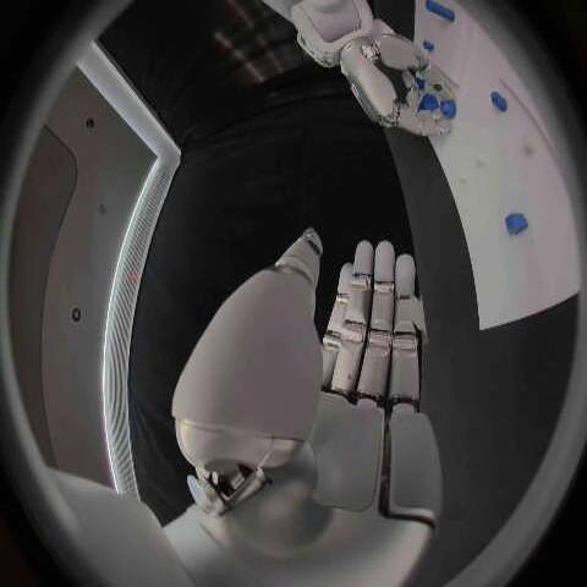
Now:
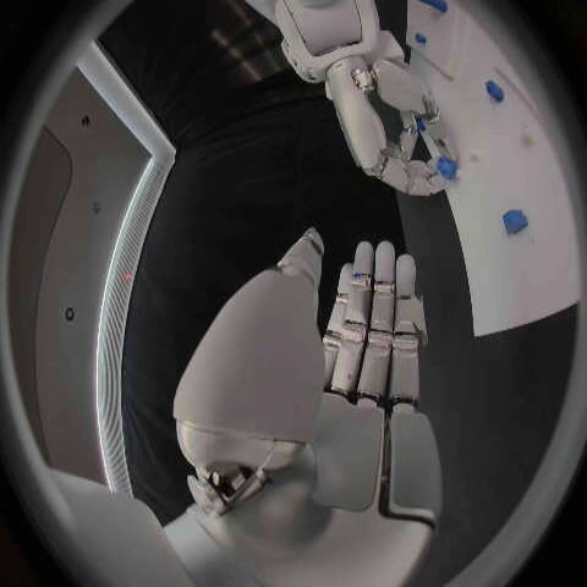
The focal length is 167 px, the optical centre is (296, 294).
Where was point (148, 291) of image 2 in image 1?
[155, 291]
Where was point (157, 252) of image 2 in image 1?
[163, 252]
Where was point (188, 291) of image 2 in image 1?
[196, 291]
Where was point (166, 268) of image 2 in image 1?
[173, 268]
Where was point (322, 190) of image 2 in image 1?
[328, 189]
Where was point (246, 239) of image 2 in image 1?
[253, 238]
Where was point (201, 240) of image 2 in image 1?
[208, 240]
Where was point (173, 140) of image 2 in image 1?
[177, 141]
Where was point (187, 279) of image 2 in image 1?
[195, 279]
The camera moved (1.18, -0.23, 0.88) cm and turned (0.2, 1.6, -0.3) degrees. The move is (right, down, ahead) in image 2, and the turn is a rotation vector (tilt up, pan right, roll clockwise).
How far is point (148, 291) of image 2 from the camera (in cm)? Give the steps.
Match in image 1: (155, 291)
Lens distortion: too large to triangulate
Depth by eye: about 83.2 cm
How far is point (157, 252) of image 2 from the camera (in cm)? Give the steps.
Match in image 1: (163, 252)
Lens distortion: too large to triangulate
Depth by eye: about 89.5 cm
